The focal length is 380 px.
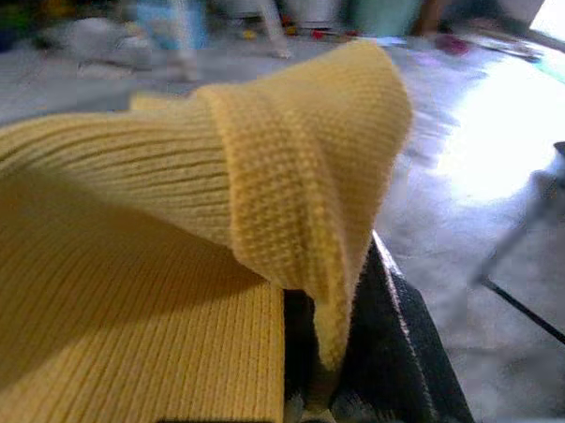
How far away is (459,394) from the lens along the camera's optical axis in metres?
0.06

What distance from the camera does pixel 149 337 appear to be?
64 mm

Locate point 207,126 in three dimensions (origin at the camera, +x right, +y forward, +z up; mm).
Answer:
(-11, 56, 12)

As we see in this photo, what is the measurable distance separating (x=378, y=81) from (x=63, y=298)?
63mm

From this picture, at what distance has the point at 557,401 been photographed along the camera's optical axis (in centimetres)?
85.5

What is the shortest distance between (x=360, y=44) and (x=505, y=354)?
105.6 cm

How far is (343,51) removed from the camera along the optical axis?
7.0 centimetres

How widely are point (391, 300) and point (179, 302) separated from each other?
0.04 metres

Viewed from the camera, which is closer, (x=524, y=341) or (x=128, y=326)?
(x=128, y=326)

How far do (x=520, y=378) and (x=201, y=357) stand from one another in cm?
105.9

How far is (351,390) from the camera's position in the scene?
60 millimetres

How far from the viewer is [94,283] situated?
0.213 ft

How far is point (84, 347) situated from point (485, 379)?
1.02m

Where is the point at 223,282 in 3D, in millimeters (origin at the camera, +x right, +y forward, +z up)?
(-11, 70, -13)

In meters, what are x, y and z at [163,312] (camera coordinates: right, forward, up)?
(-0.021, 0.066, -0.018)

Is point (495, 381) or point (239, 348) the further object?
point (495, 381)

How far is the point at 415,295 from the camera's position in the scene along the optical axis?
0.06 meters

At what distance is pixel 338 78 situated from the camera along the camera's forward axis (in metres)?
0.06

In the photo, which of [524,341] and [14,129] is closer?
[14,129]

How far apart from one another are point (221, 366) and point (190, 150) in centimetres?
3.5

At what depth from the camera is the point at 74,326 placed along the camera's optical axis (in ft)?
0.20
